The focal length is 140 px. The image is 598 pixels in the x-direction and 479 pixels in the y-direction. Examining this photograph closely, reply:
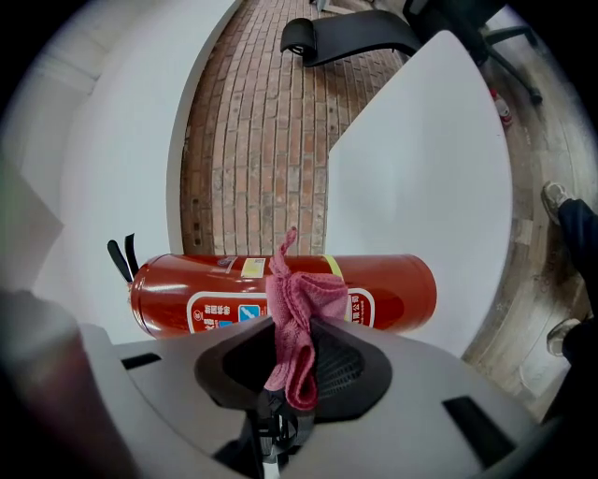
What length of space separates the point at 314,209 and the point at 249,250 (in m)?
0.36

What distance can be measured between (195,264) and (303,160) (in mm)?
617

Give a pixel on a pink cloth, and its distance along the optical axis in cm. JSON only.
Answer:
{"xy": [296, 310], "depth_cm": 10.0}

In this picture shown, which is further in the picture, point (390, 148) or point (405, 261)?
point (390, 148)

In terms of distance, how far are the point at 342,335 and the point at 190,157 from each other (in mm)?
858

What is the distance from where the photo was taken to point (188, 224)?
597 millimetres

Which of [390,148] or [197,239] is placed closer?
[390,148]

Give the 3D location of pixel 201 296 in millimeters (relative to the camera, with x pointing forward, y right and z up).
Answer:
(121, -93, -47)

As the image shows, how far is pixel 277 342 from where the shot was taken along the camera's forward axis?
0.10m

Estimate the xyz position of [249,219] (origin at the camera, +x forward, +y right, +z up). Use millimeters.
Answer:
(620, -211, 132)

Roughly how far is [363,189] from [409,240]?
7.86 inches

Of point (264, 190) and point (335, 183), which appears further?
point (264, 190)

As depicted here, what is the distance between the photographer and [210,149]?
52.8cm

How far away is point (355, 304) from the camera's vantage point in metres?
0.13

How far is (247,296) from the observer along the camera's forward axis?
0.410 feet

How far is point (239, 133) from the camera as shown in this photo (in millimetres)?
524

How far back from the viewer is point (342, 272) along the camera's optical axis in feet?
0.49

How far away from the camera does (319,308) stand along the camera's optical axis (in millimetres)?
105
